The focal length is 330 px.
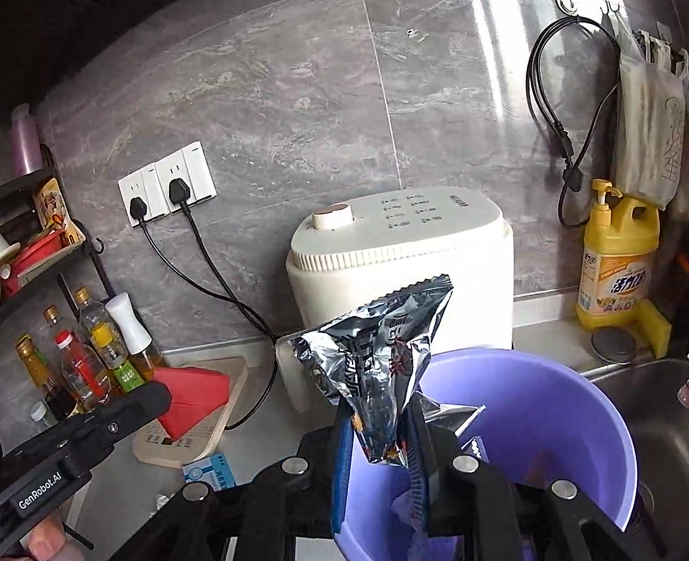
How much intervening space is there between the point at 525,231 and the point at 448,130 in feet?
0.62

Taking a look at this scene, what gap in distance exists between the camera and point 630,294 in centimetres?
37.1

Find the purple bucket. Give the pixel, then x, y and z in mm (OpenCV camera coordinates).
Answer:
[580,412], at (164, 89, 174)

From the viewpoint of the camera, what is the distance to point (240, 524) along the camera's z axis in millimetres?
58

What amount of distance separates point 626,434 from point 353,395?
177mm

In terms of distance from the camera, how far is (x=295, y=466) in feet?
0.24

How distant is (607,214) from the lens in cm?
34.5

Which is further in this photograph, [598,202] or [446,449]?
[598,202]

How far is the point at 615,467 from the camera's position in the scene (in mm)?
122

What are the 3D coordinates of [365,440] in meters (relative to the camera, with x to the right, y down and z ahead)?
(0.006, 0.051, 0.096)

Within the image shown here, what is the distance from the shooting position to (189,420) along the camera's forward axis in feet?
0.50

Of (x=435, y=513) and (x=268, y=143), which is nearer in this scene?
(x=435, y=513)

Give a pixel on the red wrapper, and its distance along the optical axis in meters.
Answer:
(193, 398), 0.153 meters

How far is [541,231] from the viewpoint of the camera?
0.43 metres

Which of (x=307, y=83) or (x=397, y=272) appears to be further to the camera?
(x=307, y=83)

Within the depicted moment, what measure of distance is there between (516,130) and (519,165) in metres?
0.05

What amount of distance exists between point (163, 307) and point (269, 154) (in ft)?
1.12

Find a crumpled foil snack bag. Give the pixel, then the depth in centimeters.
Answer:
[376,364], 10.2 centimeters

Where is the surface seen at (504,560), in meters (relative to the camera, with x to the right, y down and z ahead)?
(0.027, 0.048, 0.037)

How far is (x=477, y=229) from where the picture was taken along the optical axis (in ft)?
0.73

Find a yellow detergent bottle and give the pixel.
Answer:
(617, 267)
